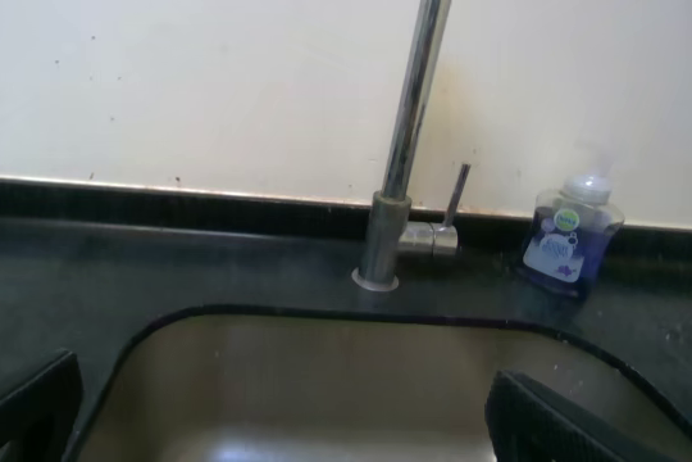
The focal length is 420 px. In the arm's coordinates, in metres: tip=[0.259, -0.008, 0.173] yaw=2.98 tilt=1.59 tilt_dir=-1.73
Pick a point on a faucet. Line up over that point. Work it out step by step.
Faucet: at (395, 236)
Going straight down, the gripper lands: below the image
Offset right in the image ≈ 0.103 m
Offset up in the image ≈ 0.285 m
Image right, in the arm's axes = (cos(yaw), sin(yaw)) = (cos(2.98), sin(2.98)) = (-0.987, 0.161)
Image up, in the arm's axes = (-sin(yaw), cos(yaw)) = (-0.161, -0.987)
Move = offset right × image right + offset up × image up = 0.103 × (-0.987, 0.161) + 0.285 × (-0.161, -0.987) = (-0.148, -0.265) m
Goal = tip + move = (0.259, -0.008) + (-0.148, -0.265) = (0.111, -0.273) m
Length of the move = √((-0.148)² + (-0.265)²) = 0.304 m
Lined up before the move (within 0.02 m)? 0.304 ≥ 0.02, so no
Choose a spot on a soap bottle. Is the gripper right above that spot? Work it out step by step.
Soap bottle: at (577, 222)
Going straight down, the gripper lands: below the image
Offset right in the image ≈ 0.294 m
Offset up in the image ≈ 0.316 m
Image right, in the arm's axes = (cos(yaw), sin(yaw)) = (cos(2.98), sin(2.98)) = (-0.987, 0.161)
Image up, in the arm's axes = (-sin(yaw), cos(yaw)) = (-0.161, -0.987)
Move = offset right × image right + offset up × image up = 0.294 × (-0.987, 0.161) + 0.316 × (-0.161, -0.987) = (-0.341, -0.265) m
Goal = tip + move = (0.259, -0.008) + (-0.341, -0.265) = (-0.082, -0.273) m
Length of the move = √((-0.341)² + (-0.265)²) = 0.432 m
Lined up (within 0.02 m)? 0.432 ≥ 0.02, so no
